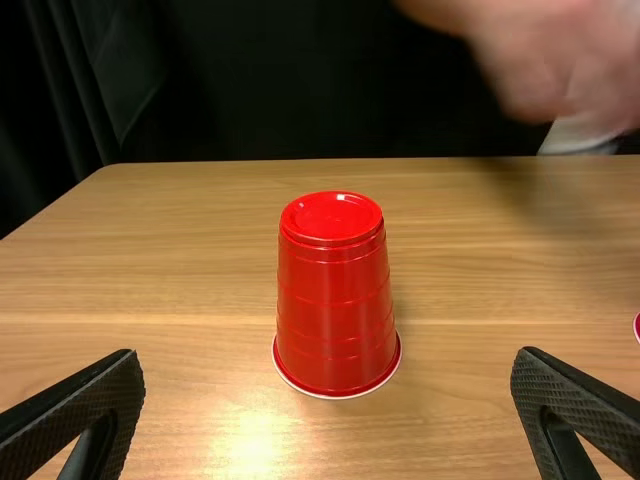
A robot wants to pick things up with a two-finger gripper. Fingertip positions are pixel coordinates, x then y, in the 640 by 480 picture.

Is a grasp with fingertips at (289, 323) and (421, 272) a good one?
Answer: No

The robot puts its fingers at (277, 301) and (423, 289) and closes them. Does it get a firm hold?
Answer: No

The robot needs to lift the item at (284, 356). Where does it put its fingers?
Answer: [[262, 266], [404, 262]]

